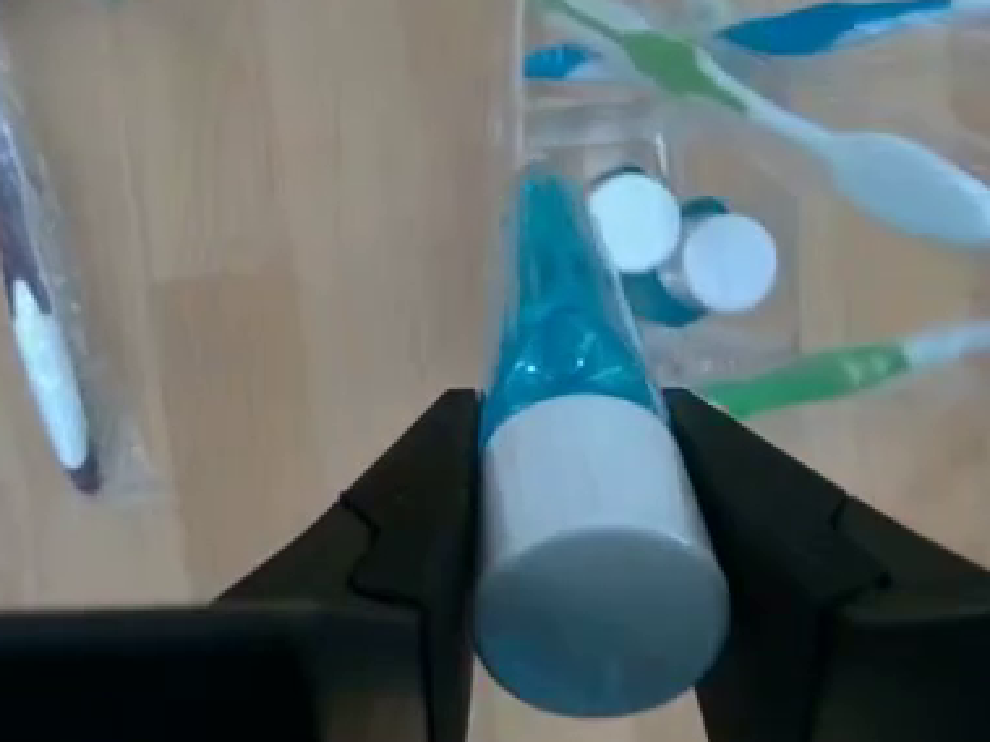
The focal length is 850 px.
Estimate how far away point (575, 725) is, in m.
0.29
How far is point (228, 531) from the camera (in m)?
0.28
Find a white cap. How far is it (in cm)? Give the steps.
Pixel: (599, 589)
Edge pixels: (481, 555), (711, 555)
Size in pixels = 711 - 481 = 230 px
Physical size ≈ 1.9 cm
Distance from the camera = focal length * physical size / size in pixels = 850 * 1.9 / 230 = 7.0 cm
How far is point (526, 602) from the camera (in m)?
0.07
